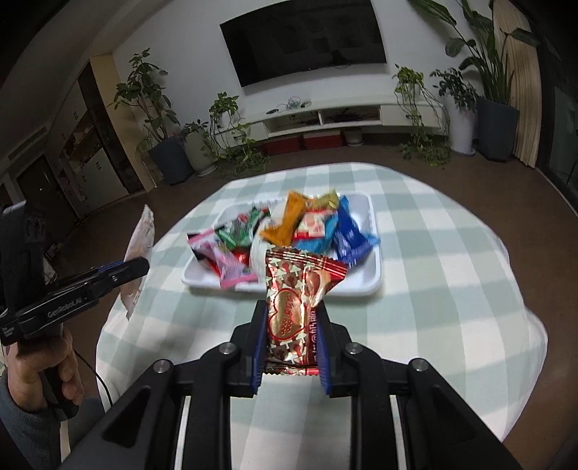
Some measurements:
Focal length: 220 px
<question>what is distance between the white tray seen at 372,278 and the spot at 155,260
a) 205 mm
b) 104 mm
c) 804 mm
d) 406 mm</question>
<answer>d</answer>
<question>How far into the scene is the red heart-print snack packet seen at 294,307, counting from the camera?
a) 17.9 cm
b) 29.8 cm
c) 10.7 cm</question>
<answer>c</answer>
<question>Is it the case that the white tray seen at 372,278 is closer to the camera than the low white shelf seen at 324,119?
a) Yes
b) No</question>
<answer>a</answer>
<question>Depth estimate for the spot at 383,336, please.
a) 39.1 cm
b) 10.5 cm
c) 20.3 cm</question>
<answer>c</answer>
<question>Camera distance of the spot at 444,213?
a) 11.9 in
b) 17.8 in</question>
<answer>a</answer>
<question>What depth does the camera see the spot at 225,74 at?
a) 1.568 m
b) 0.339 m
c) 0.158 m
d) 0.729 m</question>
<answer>a</answer>
